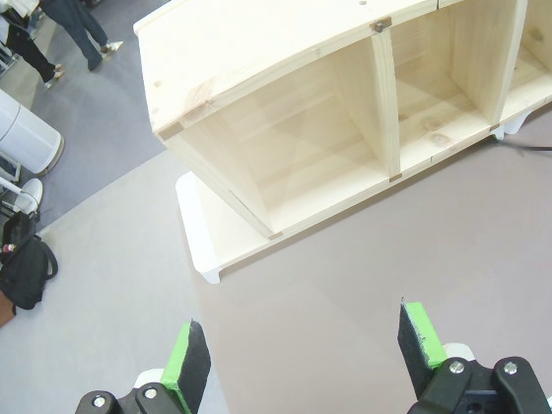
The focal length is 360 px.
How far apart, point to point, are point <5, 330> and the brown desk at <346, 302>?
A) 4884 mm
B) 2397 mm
B
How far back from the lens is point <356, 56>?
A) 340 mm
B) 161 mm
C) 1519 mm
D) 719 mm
A
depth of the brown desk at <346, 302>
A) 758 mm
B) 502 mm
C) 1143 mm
B
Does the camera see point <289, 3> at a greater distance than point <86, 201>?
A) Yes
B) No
B
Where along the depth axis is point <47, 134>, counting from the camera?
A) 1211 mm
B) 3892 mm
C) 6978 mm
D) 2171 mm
D
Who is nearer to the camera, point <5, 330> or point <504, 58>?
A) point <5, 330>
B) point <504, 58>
B
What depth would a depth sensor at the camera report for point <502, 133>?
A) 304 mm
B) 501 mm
B
